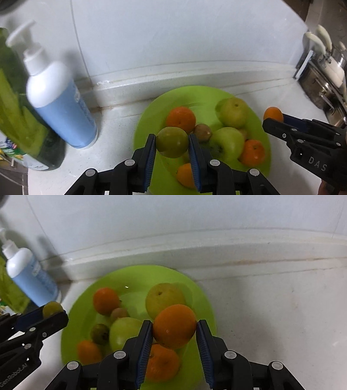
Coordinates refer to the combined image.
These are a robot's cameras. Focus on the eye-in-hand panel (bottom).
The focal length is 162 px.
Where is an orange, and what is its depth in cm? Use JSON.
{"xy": [174, 326], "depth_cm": 10.8}
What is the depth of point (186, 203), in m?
0.202
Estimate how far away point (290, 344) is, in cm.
16.1
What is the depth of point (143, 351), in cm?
8.6
